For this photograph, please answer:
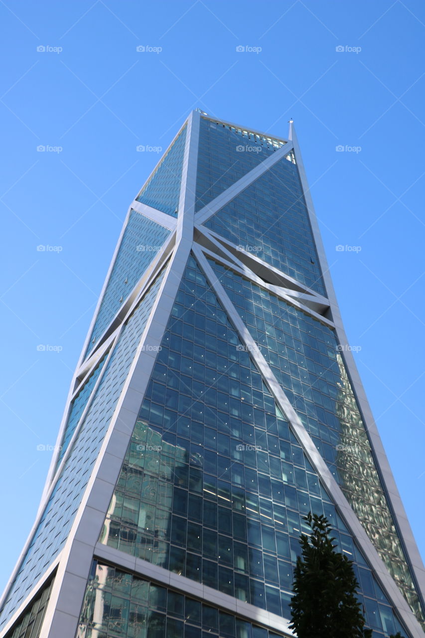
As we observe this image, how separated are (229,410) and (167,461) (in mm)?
7782

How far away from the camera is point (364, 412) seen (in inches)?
2183

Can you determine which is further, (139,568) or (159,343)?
(159,343)

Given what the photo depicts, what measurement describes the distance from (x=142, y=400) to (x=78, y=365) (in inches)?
1278

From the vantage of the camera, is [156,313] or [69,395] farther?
[69,395]

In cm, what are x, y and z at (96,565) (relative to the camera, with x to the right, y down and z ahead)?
(-501, 1071, 3158)

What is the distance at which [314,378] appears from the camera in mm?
55188

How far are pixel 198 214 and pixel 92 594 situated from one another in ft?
132

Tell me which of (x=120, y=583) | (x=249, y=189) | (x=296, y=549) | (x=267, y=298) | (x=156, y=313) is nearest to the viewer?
(x=120, y=583)

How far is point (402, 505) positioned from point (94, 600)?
2569cm

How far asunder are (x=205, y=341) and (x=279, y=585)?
17.8 meters

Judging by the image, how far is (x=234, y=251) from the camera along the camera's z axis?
6334 centimetres

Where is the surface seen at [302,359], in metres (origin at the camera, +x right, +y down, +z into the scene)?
(6.93, 3.10, 56.25)

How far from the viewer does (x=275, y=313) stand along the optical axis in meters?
58.9

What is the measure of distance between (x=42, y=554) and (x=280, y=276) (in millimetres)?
34739

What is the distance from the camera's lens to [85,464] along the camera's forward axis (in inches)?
1629

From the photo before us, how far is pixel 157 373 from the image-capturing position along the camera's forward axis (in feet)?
144

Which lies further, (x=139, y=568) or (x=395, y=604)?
(x=395, y=604)

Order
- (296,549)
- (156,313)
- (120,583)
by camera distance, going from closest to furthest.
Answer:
(120,583), (296,549), (156,313)

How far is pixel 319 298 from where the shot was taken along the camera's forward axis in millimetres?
66125

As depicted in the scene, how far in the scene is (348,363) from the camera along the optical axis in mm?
59406

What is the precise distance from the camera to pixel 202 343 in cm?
4897

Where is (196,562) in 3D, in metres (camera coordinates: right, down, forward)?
(-0.76, 11.62, 34.78)
